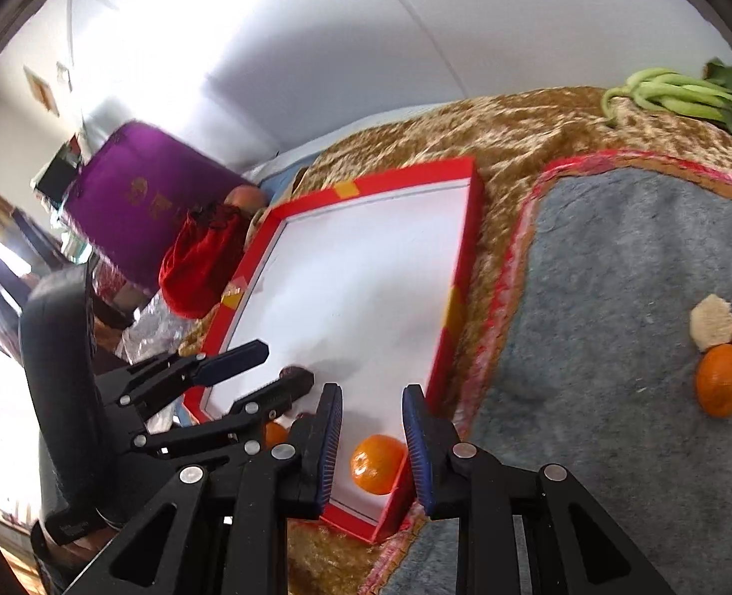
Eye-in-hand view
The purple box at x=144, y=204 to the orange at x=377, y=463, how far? 50.0 cm
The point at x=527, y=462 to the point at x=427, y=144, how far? 28.4 cm
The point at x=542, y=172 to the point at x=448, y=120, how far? 13.9 cm
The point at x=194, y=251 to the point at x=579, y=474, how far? 43.5 cm
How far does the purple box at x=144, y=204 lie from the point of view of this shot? 38.7 cm
